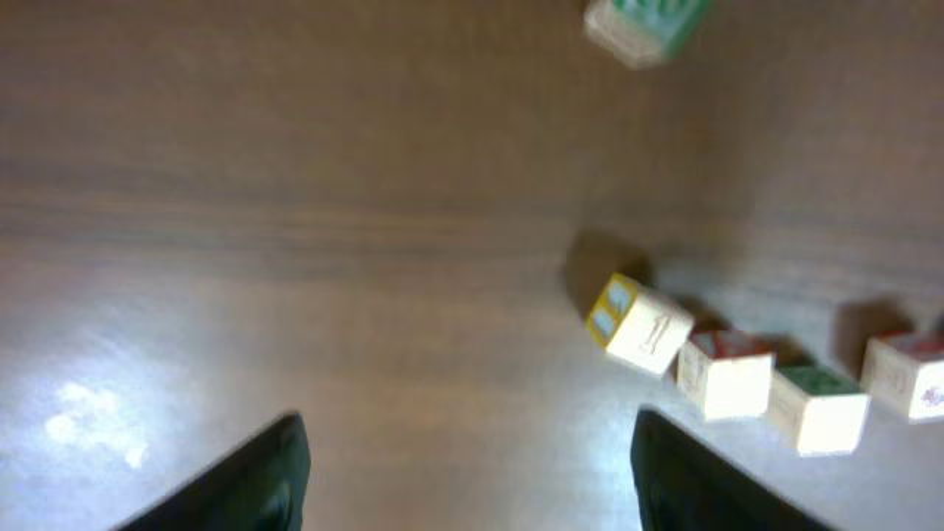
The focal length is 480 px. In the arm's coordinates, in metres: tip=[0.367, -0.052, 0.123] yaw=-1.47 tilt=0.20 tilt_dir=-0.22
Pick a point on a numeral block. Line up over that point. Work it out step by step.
Numeral block: pixel (817, 410)
Where the gripper would land: (454, 261)
Gap right in the picture ~ 0.175 m
Gap up in the picture ~ -0.068 m
Picture right, in the arm's axes = (cos(yaw), sin(yaw)) = (cos(-1.47), sin(-1.47)) = (0.101, -0.995)
Picture up, in the arm's axes = (-sin(yaw), cos(yaw)) = (0.995, 0.101)
Move = gap right * picture right + gap up * picture up = 0.175 * (0.101, -0.995) + (-0.068) * (0.995, 0.101) = (-0.050, -0.181) m
Target = tip + move = (0.367, -0.052) + (-0.050, -0.181) = (0.317, -0.233) m
Distance to move = sqrt((-0.050)**2 + (-0.181)**2) = 0.188 m
Lined up to begin with (within 0.02 m)? 0.188 >= 0.02, so no
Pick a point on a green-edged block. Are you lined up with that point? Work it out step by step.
Green-edged block: pixel (817, 381)
Where the gripper would land: (454, 261)
Gap right in the picture ~ 0.185 m
Gap up in the picture ~ -0.060 m
Picture right, in the arm's axes = (cos(yaw), sin(yaw)) = (cos(-1.47), sin(-1.47)) = (0.101, -0.995)
Picture up, in the arm's axes = (-sin(yaw), cos(yaw)) = (0.995, 0.101)
Move = gap right * picture right + gap up * picture up = 0.185 * (0.101, -0.995) + (-0.060) * (0.995, 0.101) = (-0.041, -0.190) m
Target = tip + move = (0.367, -0.052) + (-0.041, -0.190) = (0.326, -0.242) m
Distance to move = sqrt((-0.041)**2 + (-0.190)**2) = 0.194 m
Lined up (within 0.02 m)? 0.194 >= 0.02, so no
